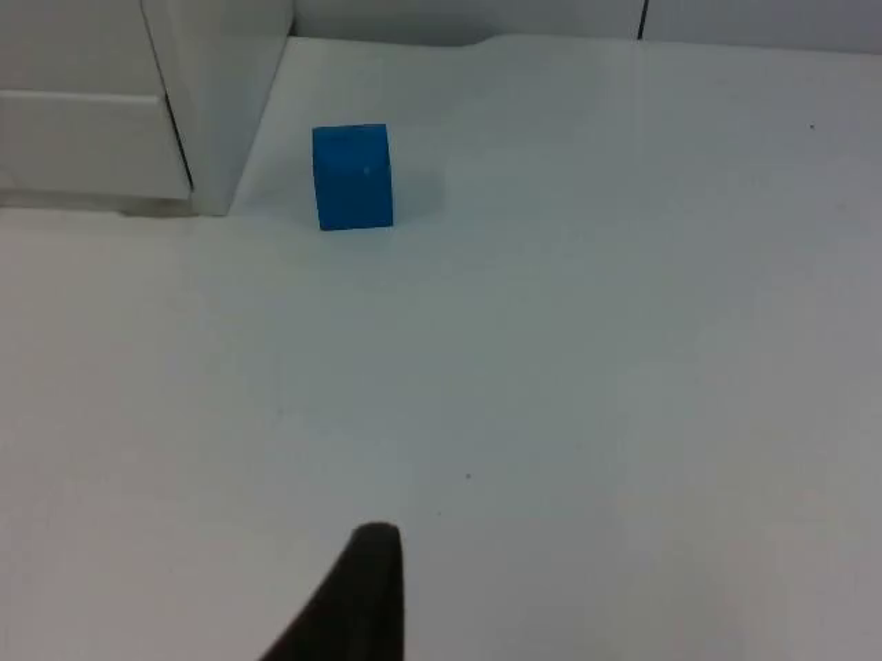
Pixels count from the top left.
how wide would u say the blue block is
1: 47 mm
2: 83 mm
1: 47 mm
